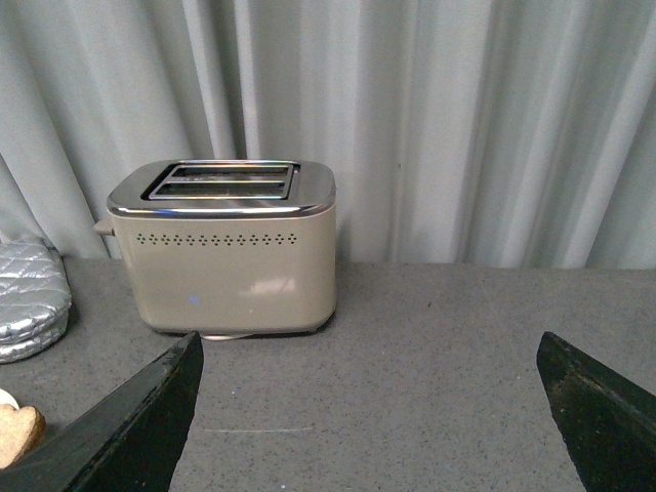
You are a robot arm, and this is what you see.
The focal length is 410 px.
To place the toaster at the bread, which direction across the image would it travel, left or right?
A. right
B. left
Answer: B
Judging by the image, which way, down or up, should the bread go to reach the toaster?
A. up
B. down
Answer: A
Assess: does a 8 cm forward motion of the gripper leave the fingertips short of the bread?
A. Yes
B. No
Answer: A
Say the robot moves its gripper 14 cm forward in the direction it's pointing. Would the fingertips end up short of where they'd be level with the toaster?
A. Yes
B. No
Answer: A
